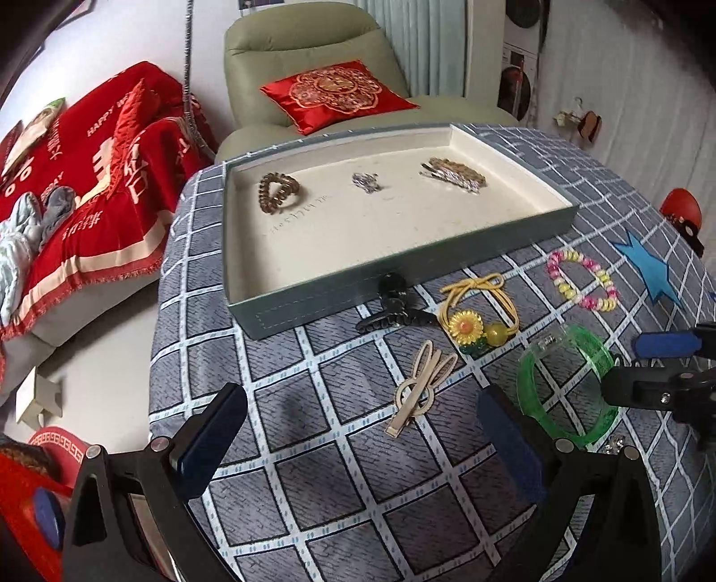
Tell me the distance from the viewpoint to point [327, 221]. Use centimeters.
approximately 21.5 cm
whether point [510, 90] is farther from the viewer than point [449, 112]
yes
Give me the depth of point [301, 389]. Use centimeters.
approximately 13.9 cm
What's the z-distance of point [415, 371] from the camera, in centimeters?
approximately 14.0 cm
